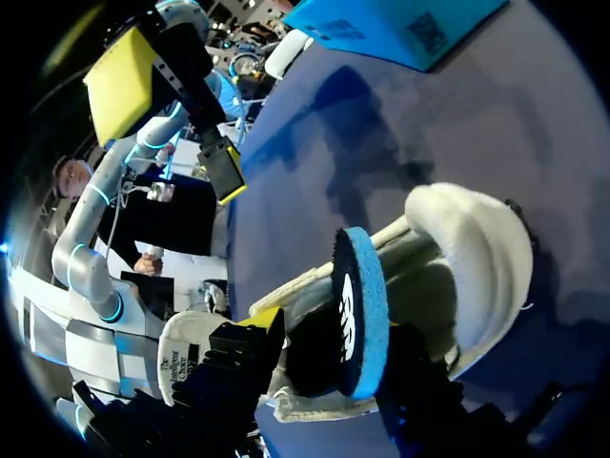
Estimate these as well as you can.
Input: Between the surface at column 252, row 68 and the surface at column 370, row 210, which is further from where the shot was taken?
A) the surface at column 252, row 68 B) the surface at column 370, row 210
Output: A
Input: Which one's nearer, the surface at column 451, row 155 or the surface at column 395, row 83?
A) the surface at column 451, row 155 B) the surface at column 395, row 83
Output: A
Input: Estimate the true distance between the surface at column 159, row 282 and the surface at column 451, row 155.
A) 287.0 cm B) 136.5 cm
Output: A
